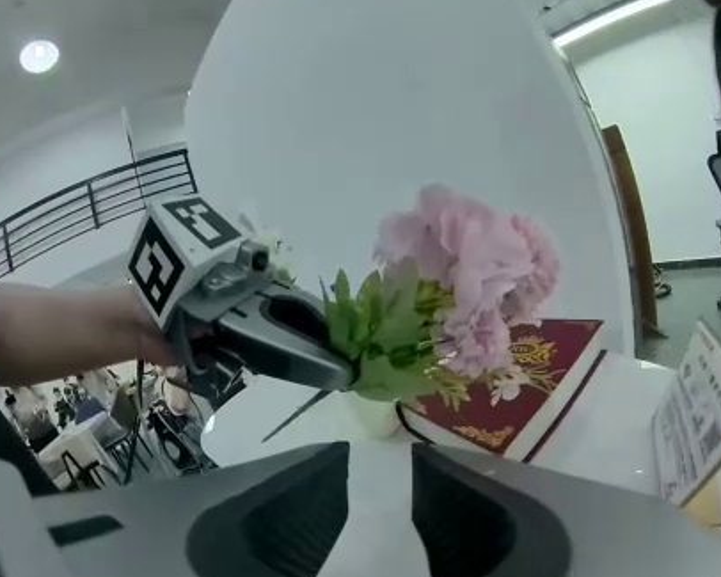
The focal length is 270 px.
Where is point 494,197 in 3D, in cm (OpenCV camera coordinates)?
(23.4, -16.4, 43.1)

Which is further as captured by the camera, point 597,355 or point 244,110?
point 244,110

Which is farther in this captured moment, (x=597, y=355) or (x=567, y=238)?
(x=567, y=238)

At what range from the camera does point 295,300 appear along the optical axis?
22.9cm

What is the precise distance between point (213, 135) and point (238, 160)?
712mm

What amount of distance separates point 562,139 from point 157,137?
5504 millimetres

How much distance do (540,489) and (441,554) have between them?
4.8 centimetres

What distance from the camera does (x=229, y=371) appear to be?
0.673 ft

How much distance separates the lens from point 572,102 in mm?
280

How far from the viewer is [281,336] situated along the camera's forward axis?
181 mm

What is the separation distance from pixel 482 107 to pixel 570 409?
477 mm

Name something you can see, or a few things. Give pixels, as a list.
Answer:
- flower (466, 283)

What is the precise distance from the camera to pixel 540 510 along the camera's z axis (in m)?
0.05

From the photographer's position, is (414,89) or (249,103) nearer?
(414,89)

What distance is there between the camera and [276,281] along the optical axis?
24.5cm

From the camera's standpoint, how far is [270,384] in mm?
773

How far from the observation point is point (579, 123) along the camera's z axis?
0.28 m

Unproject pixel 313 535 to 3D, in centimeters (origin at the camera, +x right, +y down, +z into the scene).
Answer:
(-1.8, 8.6, 7.2)
